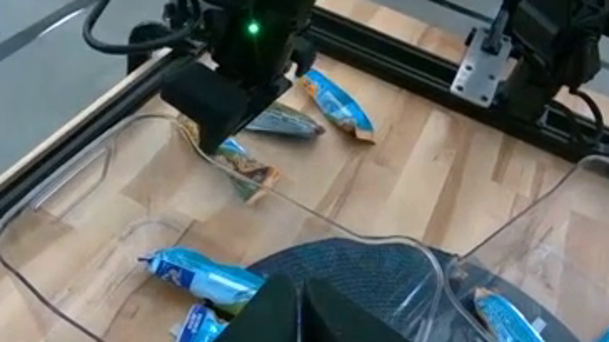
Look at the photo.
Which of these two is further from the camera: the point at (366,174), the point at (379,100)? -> the point at (379,100)
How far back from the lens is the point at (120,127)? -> ~53.1 cm
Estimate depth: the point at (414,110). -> ~66.4 cm
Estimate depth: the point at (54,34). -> ~199.3 cm
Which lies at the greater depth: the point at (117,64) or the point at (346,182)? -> the point at (117,64)
